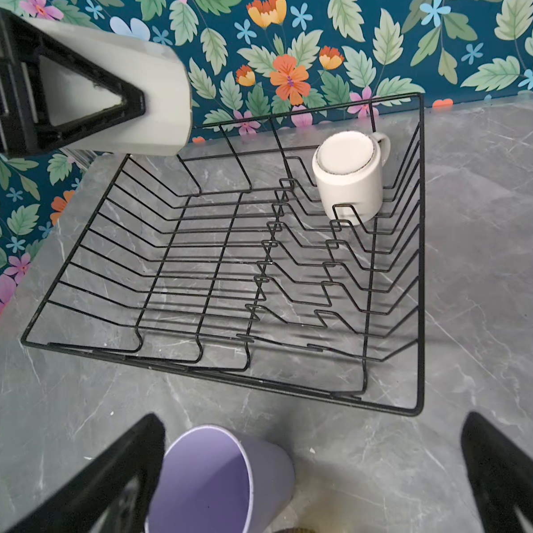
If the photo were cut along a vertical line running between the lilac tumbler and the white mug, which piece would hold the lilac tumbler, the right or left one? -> left
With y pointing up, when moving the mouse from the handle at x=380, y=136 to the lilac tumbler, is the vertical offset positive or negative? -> negative
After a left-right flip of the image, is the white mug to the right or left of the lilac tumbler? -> left
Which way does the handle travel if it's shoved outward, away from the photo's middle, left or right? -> right
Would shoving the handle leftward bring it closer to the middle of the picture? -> yes
